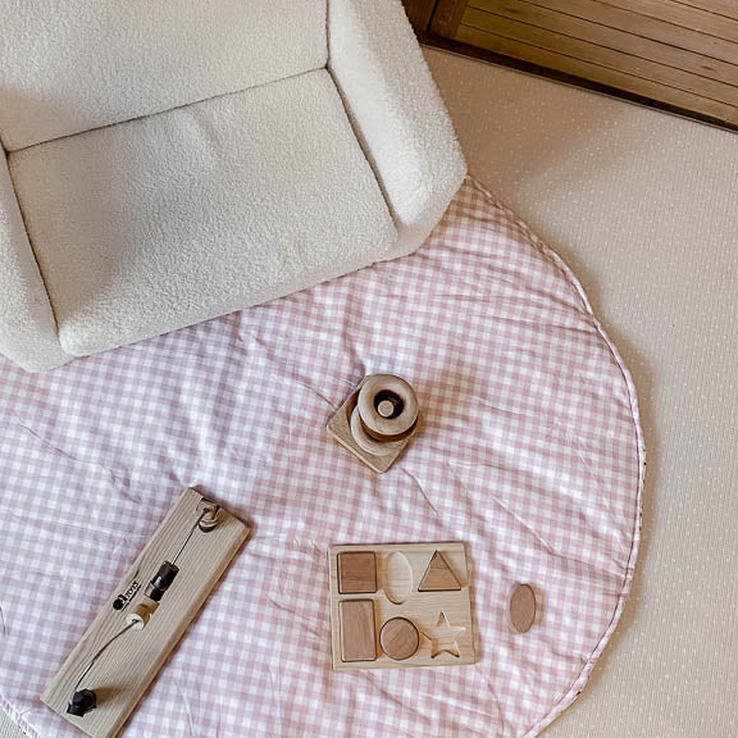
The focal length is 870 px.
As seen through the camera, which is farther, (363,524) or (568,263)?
(568,263)

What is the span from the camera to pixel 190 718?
130cm

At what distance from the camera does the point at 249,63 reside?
1.34 meters

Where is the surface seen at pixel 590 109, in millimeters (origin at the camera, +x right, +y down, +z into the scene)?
(447, -527, 1782)

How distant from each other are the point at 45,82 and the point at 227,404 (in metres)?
0.56

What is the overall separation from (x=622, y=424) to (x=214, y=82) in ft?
2.95

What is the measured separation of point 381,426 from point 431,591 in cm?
28

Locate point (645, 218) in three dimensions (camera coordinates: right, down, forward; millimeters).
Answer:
(540, -296, 1733)

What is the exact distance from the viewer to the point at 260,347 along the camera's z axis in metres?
1.46

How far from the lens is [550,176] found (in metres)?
1.73

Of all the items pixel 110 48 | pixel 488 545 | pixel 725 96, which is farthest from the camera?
pixel 725 96

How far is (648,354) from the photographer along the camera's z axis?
1.66 m

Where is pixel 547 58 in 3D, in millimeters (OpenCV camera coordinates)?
(355, -619, 1743)

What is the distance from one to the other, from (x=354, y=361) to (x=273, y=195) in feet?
1.07

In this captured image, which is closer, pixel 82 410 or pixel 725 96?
pixel 82 410

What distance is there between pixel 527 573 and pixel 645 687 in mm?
303

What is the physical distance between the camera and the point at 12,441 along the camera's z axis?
4.48 ft

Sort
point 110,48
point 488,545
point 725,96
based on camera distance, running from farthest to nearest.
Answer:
1. point 725,96
2. point 488,545
3. point 110,48

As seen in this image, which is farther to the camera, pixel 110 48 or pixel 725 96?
pixel 725 96

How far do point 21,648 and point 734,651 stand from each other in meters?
1.19

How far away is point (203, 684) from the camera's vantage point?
1.31 meters

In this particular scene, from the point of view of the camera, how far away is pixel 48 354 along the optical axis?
1.23 metres

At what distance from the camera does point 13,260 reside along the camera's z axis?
1.13 m
